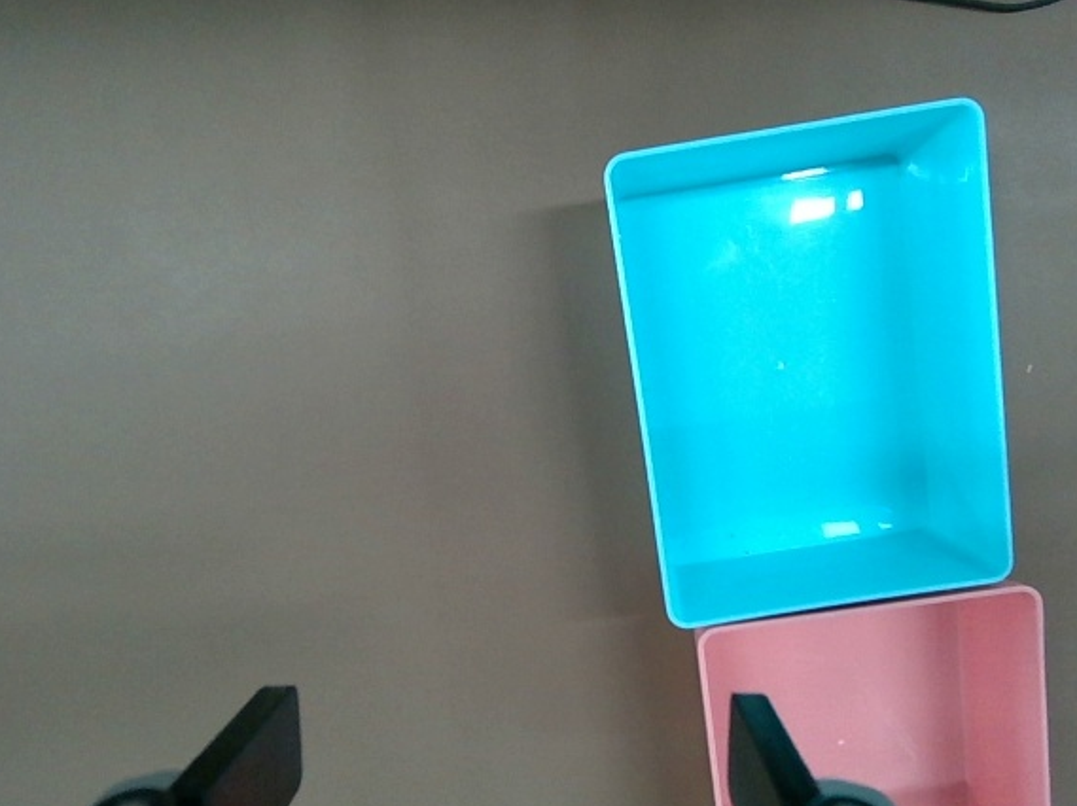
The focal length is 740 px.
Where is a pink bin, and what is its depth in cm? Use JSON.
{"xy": [911, 699], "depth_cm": 60.7}
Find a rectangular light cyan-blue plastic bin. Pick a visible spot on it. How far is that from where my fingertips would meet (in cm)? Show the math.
Where the fingertips would meet: pixel (520, 708), depth ~ 16.4 cm
Rectangular light cyan-blue plastic bin: pixel (805, 267), depth ~ 56.5 cm
Forward = object depth - fingertip depth = 56.5 - 16.4 = 40.1 cm
Right of the fingertips ~ 19.4 cm
Down from the fingertips ~ -19.5 cm
Total distance = sqrt(forward**2 + right**2 + down**2) = sqrt(40.1**2 + 19.4**2 + (-19.5)**2) = 48.6 cm
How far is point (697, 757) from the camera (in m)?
0.623
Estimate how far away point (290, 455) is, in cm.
59.0
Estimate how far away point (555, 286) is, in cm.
57.0
